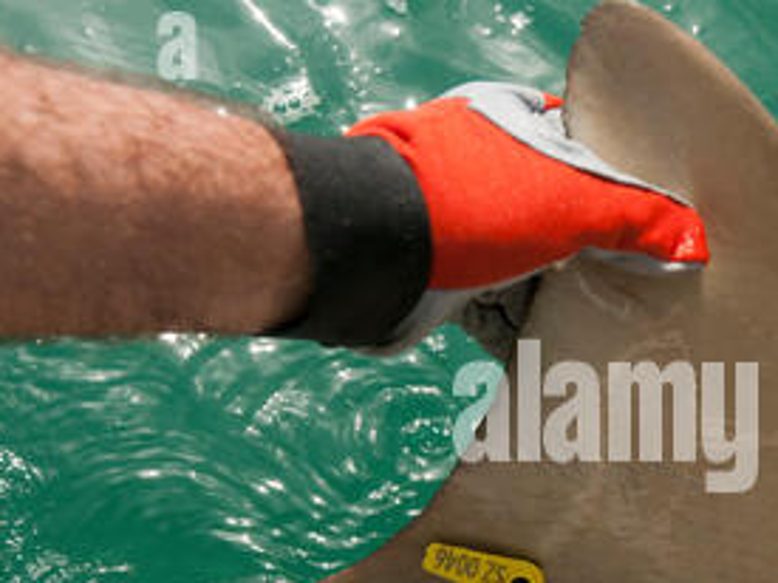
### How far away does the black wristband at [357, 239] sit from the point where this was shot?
Roughly 575 mm from the viewpoint.

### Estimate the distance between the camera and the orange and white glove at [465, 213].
I'd estimate 607 mm.

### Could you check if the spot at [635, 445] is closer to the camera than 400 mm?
No.

